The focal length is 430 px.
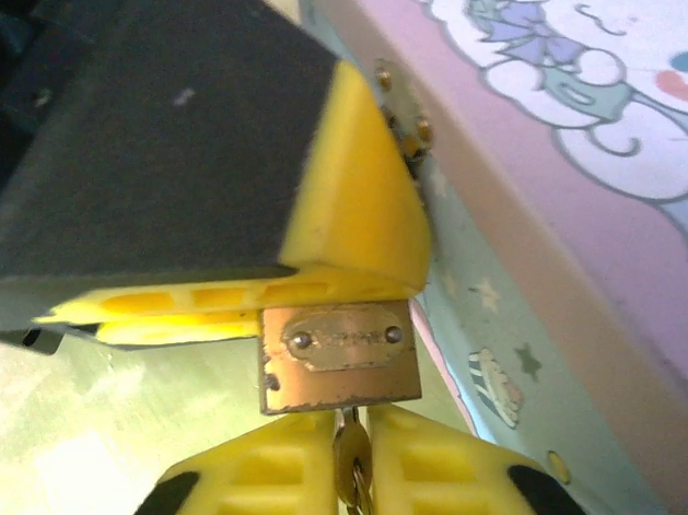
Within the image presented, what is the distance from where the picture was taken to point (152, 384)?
0.13 m

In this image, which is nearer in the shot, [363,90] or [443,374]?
[363,90]

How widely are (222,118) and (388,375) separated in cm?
4.8

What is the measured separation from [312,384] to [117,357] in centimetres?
9.7

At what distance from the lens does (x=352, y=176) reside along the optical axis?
5.9 centimetres

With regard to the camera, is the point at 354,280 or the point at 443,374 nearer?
the point at 354,280

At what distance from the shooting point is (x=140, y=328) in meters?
0.07

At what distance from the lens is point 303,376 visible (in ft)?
0.23

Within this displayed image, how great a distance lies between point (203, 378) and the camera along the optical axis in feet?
0.43

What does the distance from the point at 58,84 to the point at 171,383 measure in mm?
100

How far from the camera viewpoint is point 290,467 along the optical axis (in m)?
0.07

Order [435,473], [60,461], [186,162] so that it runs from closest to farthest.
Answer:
[186,162] → [435,473] → [60,461]

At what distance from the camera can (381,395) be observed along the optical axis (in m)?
0.07

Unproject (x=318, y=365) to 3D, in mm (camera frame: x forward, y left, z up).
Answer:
(71, 4, -18)

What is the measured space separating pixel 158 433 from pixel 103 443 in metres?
0.02

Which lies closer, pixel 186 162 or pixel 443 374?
pixel 186 162

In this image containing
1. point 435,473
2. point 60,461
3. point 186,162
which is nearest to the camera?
point 186,162

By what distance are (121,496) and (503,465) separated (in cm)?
10.7

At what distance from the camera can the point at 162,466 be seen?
0.394 ft

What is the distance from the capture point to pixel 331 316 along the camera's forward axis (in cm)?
7.2

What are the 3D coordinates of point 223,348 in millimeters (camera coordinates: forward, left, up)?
(137, 39, -29)

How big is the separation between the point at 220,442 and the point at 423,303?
71mm

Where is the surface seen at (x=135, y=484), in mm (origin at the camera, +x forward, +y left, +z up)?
(118, 58, -64)
